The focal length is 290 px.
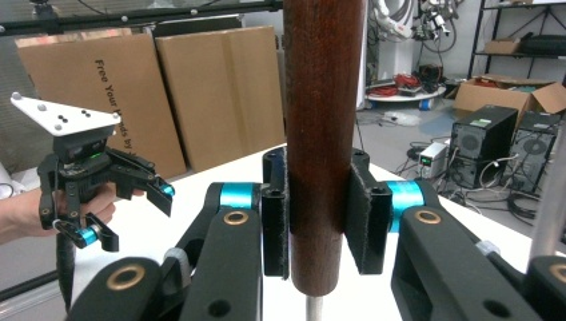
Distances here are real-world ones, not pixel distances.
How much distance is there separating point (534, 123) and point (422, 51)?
2104mm

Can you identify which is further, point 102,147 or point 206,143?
point 206,143

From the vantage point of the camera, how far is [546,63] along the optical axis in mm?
2462

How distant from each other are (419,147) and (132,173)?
209.1cm

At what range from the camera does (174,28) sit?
1.83m

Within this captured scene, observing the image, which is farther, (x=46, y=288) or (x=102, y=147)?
(x=46, y=288)

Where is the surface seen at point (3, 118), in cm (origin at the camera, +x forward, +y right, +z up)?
(205.2, -199.2, 29.4)

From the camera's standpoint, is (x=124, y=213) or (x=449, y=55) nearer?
(x=124, y=213)

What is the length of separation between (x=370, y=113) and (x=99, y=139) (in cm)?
279.4

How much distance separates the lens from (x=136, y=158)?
361mm

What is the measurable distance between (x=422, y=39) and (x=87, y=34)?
105.60 inches

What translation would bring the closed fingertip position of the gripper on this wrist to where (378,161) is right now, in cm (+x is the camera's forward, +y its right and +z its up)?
(191.6, 65.6, -0.3)

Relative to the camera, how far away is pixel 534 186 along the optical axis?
1465 mm

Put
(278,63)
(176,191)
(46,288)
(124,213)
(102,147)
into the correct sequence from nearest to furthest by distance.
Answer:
(102,147) < (124,213) < (176,191) < (46,288) < (278,63)

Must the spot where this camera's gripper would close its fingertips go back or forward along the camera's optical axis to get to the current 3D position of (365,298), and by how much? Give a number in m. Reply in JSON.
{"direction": "forward", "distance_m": 0.234}

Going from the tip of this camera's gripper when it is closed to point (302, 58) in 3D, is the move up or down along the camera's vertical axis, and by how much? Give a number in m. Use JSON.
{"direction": "up", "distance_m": 0.032}

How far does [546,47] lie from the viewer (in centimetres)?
233.4

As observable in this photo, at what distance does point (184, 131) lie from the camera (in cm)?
187.4

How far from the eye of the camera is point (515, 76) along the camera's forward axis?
8.794 feet

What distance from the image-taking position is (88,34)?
160.9cm

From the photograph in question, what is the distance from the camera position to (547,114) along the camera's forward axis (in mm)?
1536

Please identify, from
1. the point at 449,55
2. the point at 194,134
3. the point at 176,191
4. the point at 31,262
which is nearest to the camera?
the point at 176,191

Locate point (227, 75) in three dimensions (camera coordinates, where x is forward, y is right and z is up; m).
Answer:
(1.895, -0.364, 0.550)

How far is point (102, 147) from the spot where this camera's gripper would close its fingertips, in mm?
315

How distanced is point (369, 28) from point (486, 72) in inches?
50.58

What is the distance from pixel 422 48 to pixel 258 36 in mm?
2222

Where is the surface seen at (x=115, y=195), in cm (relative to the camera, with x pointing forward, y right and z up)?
(36.5, -21.2, -4.6)
